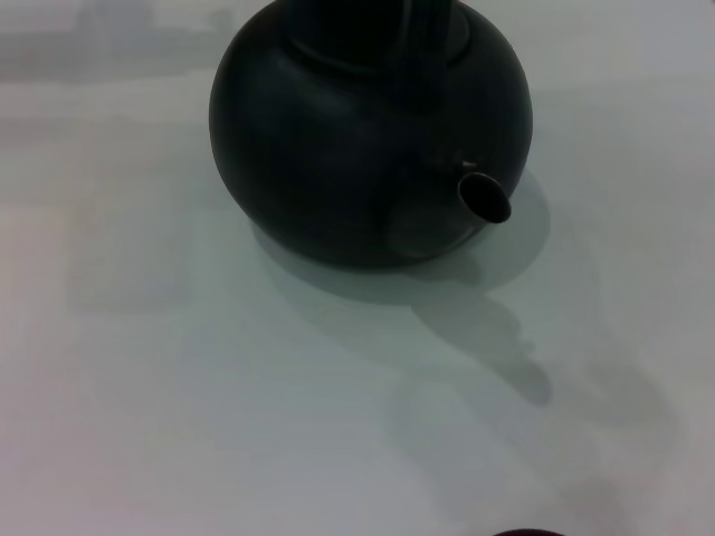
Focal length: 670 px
| further back: the surface at (562, 281) or the surface at (356, 509) | The surface at (562, 281). |
| depth of the surface at (532, 496) | 22 cm. |
| farther of the surface at (514, 172) and the surface at (60, 210) | The surface at (60, 210). |
| camera range to the surface at (683, 340) | 26 cm. |
| measured depth of the surface at (238, 458) | 22 cm. |
| est. distance the surface at (683, 340) to the surface at (238, 458) | 17 cm. |
